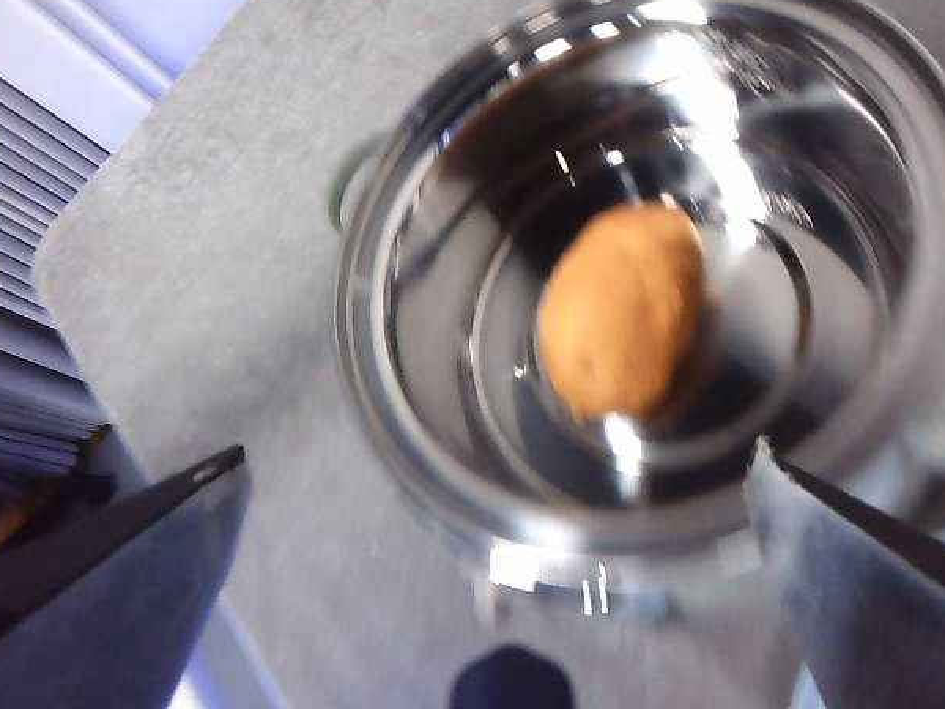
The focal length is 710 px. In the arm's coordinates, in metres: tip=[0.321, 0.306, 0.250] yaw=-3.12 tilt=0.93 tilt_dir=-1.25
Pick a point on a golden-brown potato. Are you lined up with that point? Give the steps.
Golden-brown potato: pixel (622, 309)
Where the gripper would land if lowered straight down: (616, 561)
Offset right in the picture ≈ 0.005 m
Offset up in the picture ≈ 0.098 m
Picture right, in the arm's axes = (cos(yaw), sin(yaw)) = (cos(-3.12), sin(-3.12)) = (-1.000, -0.022)
Picture up, in the arm's axes = (-sin(yaw), cos(yaw)) = (0.022, -1.000)
Move = offset right * picture right + offset up * picture up = 0.005 * (-1.000, -0.022) + 0.098 * (0.022, -1.000) = (-0.003, -0.098) m
New position = tip + move = (0.321, 0.306) + (-0.003, -0.098) = (0.318, 0.208) m
Length of the move = sqrt((-0.003)^2 + (-0.098)^2) = 0.098 m
Lined up (within 0.02 m)? 0.098 >= 0.02, so no
